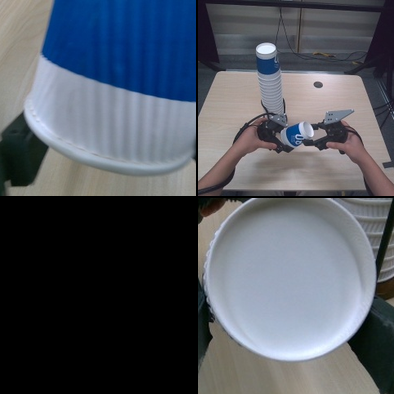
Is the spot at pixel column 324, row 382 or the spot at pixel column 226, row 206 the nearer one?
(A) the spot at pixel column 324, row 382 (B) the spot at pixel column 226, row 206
A
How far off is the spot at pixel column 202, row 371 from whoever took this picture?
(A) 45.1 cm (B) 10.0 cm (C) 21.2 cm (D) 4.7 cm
C
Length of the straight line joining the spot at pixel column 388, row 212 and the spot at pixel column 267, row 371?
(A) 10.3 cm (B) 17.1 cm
B
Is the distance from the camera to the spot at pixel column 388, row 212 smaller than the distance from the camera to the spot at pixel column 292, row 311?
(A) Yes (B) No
B
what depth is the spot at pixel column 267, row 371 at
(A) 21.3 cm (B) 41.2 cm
A
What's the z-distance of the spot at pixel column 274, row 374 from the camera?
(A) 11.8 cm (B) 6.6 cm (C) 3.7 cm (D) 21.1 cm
D
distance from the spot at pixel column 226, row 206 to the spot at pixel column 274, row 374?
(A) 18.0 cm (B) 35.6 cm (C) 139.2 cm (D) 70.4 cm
B
